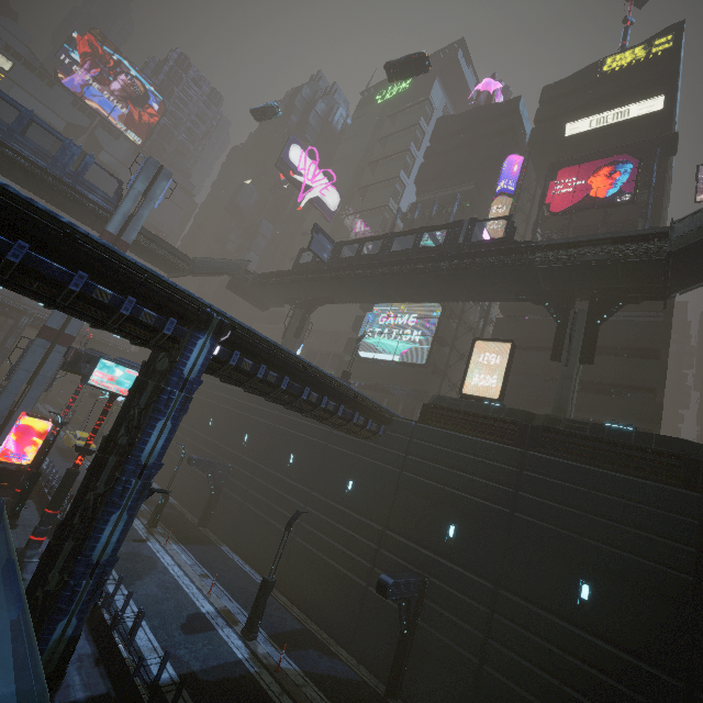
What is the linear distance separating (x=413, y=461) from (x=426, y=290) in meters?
14.7

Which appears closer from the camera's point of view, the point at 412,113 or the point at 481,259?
the point at 481,259

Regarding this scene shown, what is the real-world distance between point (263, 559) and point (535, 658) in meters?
16.2

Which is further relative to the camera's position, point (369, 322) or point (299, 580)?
point (369, 322)

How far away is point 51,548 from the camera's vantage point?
11812 mm

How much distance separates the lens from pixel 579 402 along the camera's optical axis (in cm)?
2547

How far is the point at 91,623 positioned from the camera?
42.8 ft

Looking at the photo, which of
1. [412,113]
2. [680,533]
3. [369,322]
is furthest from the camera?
[412,113]

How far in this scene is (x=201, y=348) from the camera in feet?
41.4

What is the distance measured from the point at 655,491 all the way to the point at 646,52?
4430 cm

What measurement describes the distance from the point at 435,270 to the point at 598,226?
57.8ft

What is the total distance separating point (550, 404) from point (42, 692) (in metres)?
29.5

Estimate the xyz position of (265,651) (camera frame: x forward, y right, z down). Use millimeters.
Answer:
(15273, -3747, 13054)

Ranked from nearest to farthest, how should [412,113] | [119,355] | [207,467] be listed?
[207,467]
[119,355]
[412,113]

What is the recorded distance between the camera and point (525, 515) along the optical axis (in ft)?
51.3

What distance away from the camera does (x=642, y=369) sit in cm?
2409

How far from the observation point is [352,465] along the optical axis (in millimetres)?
21875

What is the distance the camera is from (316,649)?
16844 millimetres

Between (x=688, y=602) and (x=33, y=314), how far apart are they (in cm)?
6479

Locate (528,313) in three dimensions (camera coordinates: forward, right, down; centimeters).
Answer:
(3155, 1592, -340)

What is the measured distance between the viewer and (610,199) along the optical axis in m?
28.7

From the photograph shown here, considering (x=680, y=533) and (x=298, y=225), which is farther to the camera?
(x=298, y=225)

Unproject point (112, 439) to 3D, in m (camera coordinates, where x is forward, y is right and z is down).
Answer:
(12.84, -8.73, 3.23)
